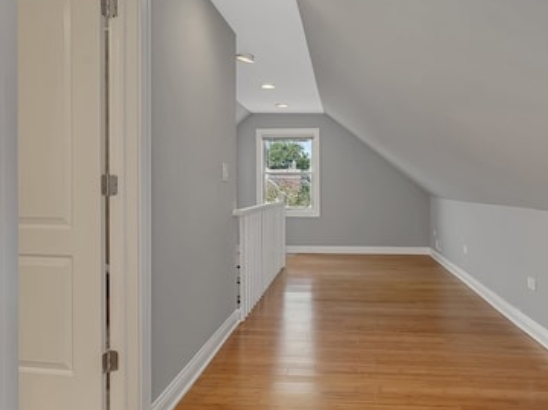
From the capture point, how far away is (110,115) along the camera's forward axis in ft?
6.11

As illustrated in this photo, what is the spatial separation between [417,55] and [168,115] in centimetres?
125

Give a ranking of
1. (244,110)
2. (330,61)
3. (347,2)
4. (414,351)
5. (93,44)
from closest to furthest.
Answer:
(93,44) → (347,2) → (414,351) → (330,61) → (244,110)

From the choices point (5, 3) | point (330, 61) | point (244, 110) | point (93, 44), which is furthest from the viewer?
point (244, 110)

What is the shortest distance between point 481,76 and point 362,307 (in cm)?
252

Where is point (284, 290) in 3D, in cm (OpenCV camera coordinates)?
(12, 87, 467)

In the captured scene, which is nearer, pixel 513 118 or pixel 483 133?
pixel 513 118

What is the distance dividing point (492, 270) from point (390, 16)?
9.60 feet

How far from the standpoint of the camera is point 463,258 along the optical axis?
5.12 m

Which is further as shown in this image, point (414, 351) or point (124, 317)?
point (414, 351)

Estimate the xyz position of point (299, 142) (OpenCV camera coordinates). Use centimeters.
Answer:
(44, -102, 745)

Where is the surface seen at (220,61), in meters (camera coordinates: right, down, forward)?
(-0.35, -0.95, 3.06)

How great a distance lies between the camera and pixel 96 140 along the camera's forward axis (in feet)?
6.04

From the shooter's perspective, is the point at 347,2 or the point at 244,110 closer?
the point at 347,2

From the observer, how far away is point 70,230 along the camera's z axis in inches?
73.8

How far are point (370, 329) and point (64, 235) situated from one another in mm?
2282

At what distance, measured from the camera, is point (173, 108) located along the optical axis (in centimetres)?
224

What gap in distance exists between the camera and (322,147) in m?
7.33

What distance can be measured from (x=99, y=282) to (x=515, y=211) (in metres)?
3.09

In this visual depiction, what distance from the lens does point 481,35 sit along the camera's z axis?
1664mm

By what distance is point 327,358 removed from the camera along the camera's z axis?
9.09 feet

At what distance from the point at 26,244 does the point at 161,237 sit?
0.52 m

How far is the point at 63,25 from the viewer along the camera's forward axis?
1.87 metres
